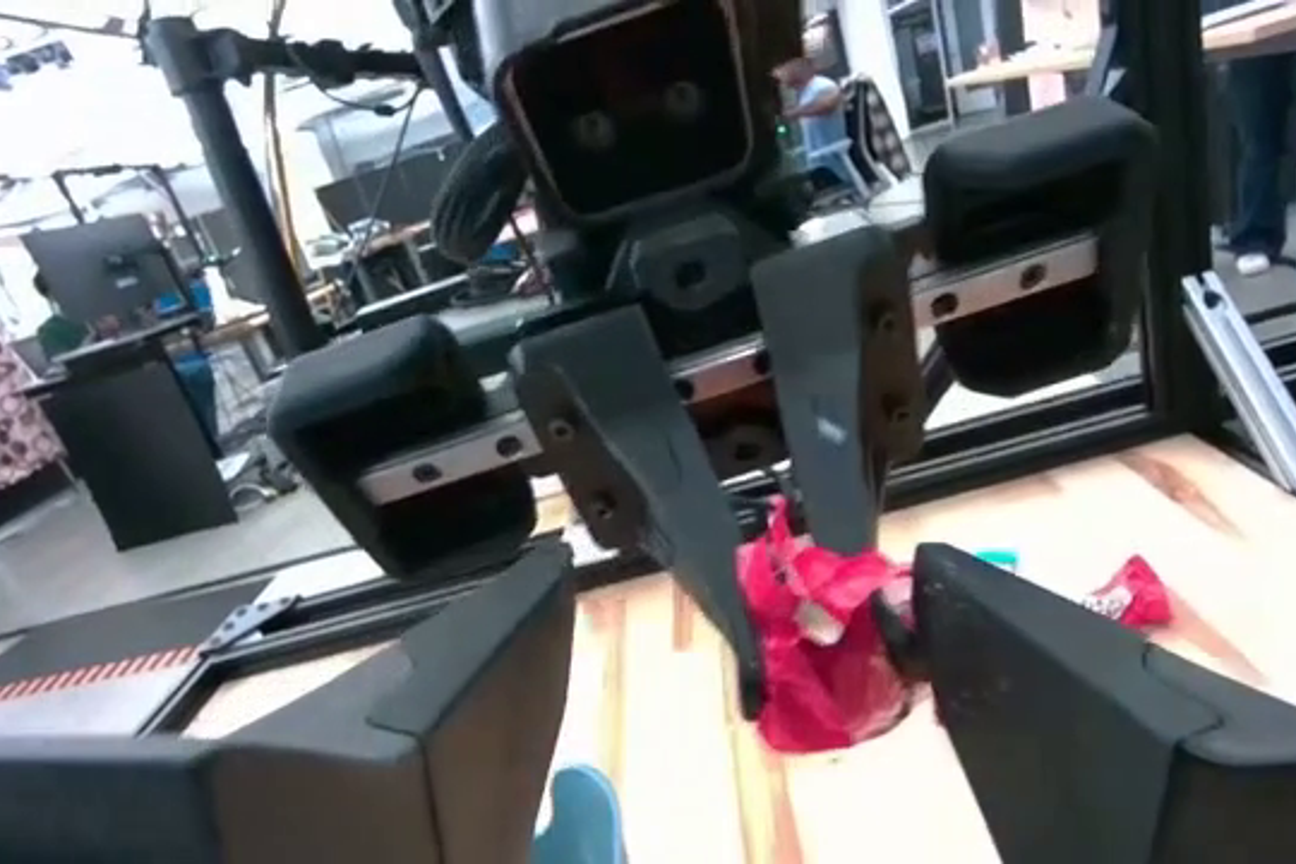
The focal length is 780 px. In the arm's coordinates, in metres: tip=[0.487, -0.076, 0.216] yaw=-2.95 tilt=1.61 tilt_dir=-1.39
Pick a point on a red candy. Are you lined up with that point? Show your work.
Red candy: at (826, 649)
Going straight down, the gripper lands at: (756, 606)
Error right in the image ≈ 0.008 m
Error up in the image ≈ -0.006 m
Image right, in the arm's axes = (cos(yaw), sin(yaw)) = (cos(-2.95), sin(-2.95)) = (-0.982, -0.190)
Image up, in the arm's axes = (-sin(yaw), cos(yaw)) = (0.190, -0.982)
Move = error right · image right + error up · image up = 0.008 · (-0.982, -0.190) + (-0.006) · (0.190, -0.982) = (-0.009, 0.004) m
New position = tip + move = (0.487, -0.076) + (-0.009, 0.004) = (0.478, -0.072) m
Length of the move = √((-0.009)² + 0.004²) = 0.010 m
Lined up (within 0.02 m)? 0.010 < 0.02, so yes
